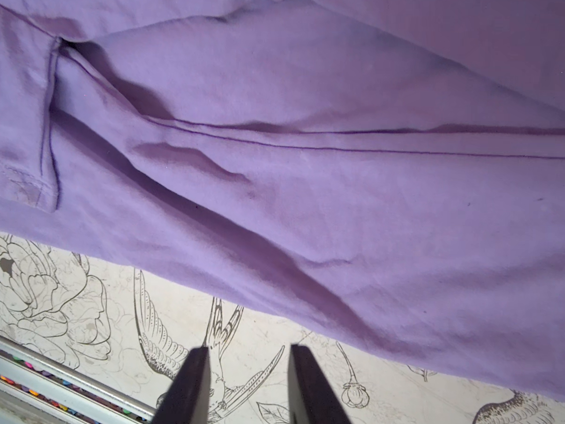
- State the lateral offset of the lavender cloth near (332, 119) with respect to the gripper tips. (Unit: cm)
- 4.4cm to the right, more or less.
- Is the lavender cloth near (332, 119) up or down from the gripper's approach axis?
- It's up.
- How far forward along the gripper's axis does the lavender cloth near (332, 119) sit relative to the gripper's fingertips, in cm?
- The lavender cloth near (332, 119) is 10.7cm ahead.
